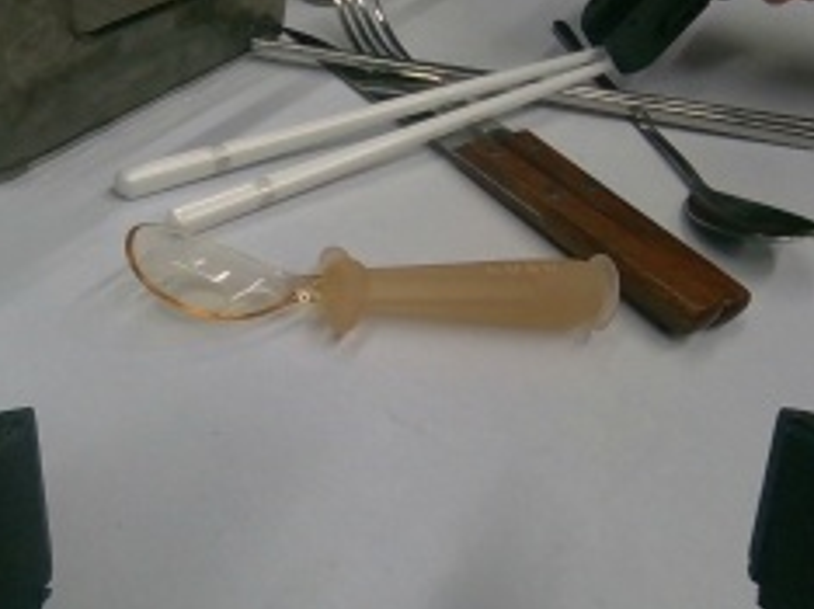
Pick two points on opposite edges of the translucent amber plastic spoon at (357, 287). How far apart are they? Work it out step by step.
Real span ≈ 12.5 cm
Opposite edges: (138, 272), (614, 306)
Apparent span = sqrt((614 - 138)^2 + (306 - 272)^2) = 477 px
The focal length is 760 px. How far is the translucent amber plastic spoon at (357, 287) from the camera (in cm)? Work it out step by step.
Distance = focal length * real span / apparent span = 760 * 12.5 / 477 = 19.9 cm
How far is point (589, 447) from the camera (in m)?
0.18
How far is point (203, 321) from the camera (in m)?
0.19
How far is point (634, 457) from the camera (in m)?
0.18
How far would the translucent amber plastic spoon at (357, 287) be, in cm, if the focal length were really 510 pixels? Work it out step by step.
Distance = focal length * real span / apparent span = 510 * 12.5 / 477 = 13.4 cm
